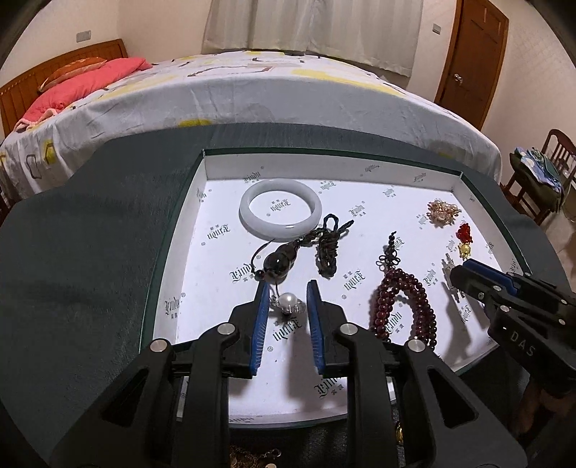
The point at 421,236 lies at roughly 18.8 centimetres from the camera.
The point at 310,143 sits 31.8 centimetres from the camera.
In camera coordinates, the point at 115,126 has a depth of 35.3 centimetres.
Between the shallow tray at 240,393 and the point at 347,64, the lens is nearest to the shallow tray at 240,393.
The distance from the camera to the point at 130,296 comes out to 12.3 centimetres.
